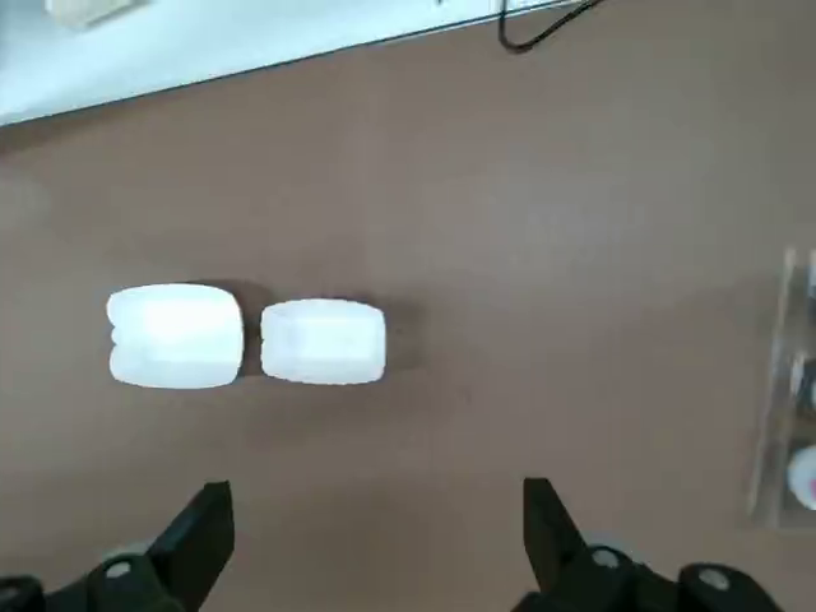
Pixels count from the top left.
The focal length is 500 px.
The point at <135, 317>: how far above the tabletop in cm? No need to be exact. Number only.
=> 4
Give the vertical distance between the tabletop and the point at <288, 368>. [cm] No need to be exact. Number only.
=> 4
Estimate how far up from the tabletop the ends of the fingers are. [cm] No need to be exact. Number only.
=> 39
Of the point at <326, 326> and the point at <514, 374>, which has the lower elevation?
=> point at <514, 374>
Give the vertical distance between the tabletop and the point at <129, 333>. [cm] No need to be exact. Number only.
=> 3
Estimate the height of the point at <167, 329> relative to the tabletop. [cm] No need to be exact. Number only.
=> 3
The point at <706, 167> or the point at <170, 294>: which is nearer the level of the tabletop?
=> point at <706, 167>
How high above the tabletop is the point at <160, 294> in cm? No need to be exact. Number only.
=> 4
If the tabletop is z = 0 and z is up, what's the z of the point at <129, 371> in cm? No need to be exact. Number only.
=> 4
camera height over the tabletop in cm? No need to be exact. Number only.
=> 54
